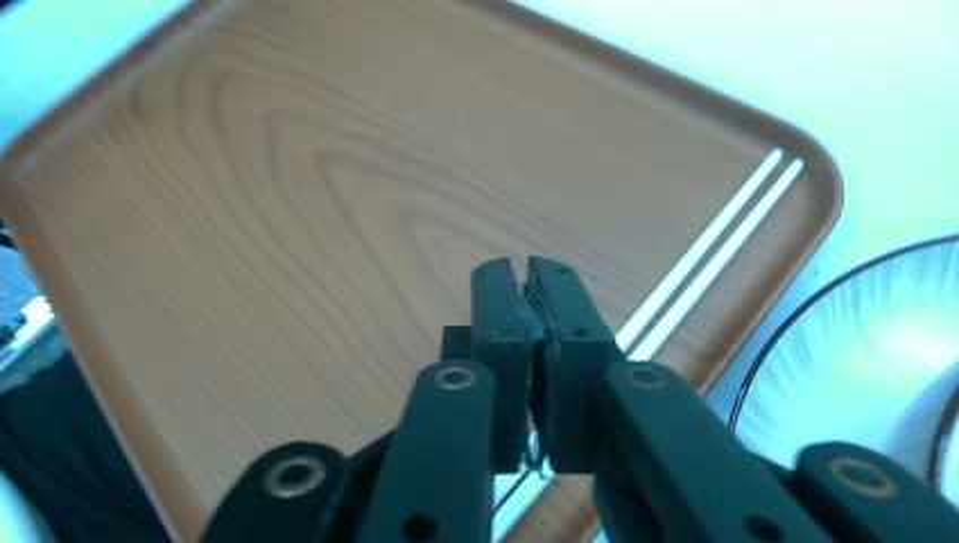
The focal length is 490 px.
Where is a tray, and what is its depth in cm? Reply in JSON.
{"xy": [265, 195], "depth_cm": 24.3}
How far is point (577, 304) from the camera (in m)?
0.088
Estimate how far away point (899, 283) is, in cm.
14.6
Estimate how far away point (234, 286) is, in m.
0.224
